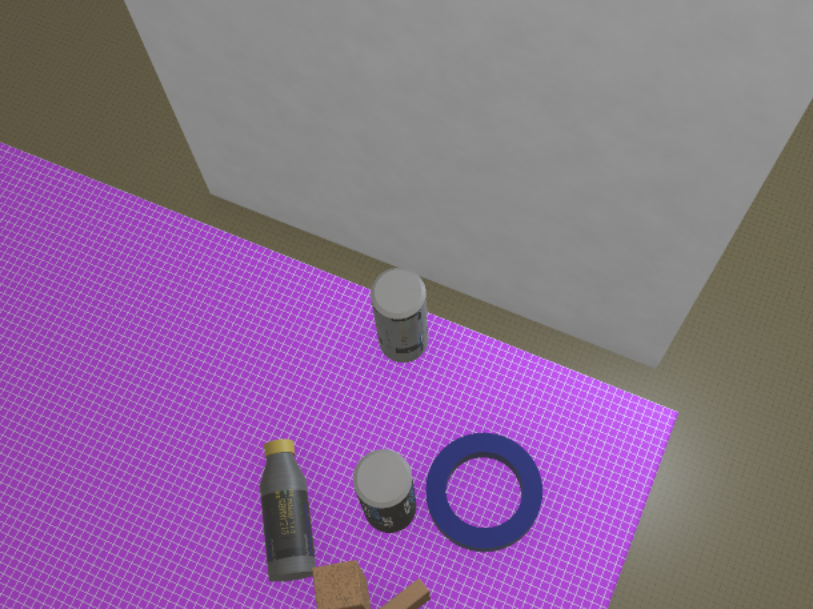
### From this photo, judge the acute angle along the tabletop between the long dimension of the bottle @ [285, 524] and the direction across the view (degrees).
81

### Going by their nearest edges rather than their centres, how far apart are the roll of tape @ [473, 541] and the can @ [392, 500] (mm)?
11

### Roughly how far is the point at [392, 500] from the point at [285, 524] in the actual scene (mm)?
138

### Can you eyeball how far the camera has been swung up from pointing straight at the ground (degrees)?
23

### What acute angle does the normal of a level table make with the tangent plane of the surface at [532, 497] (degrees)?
90

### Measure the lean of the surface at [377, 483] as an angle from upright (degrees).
90

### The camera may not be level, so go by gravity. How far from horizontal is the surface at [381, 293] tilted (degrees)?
2

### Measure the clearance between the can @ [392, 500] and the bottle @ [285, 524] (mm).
52

